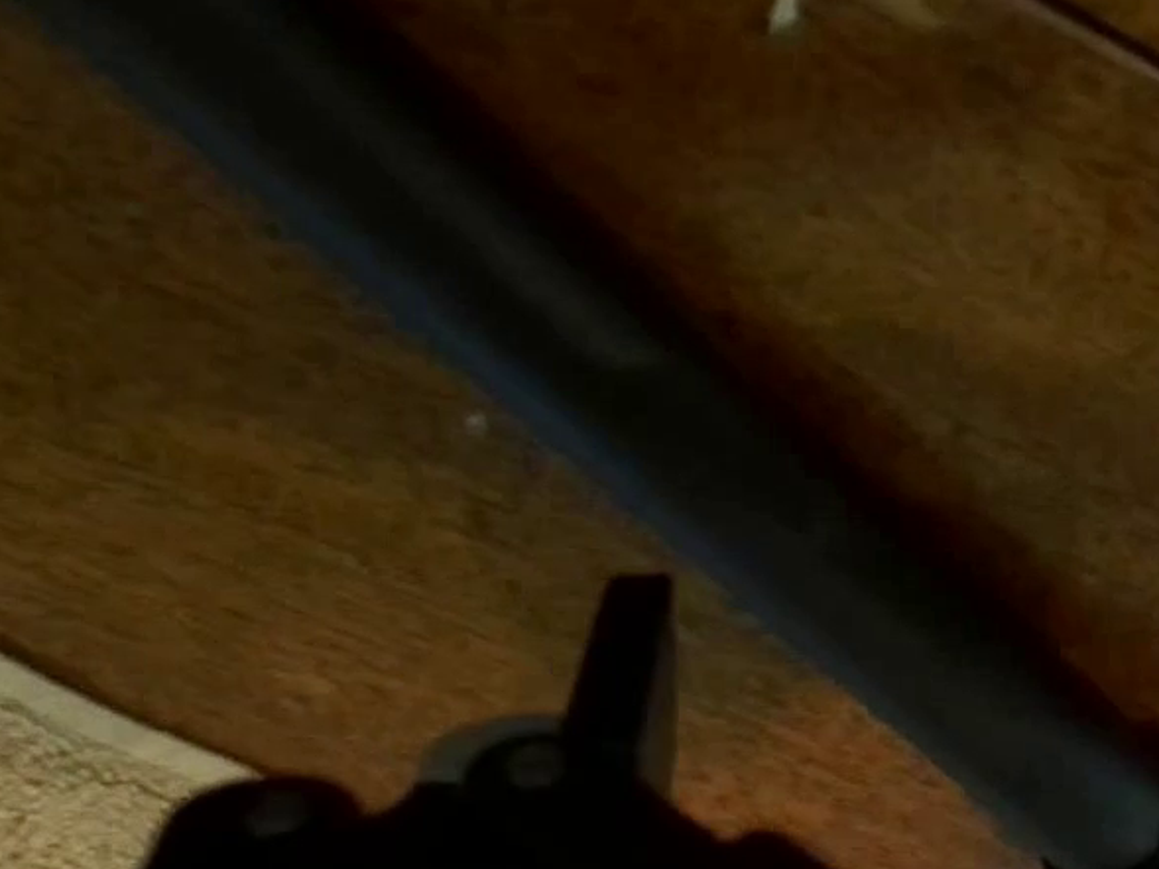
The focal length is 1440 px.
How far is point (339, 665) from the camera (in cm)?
22.2
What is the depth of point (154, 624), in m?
0.216
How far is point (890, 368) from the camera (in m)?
0.202
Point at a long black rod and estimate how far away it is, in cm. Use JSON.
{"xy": [305, 103], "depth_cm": 15.9}
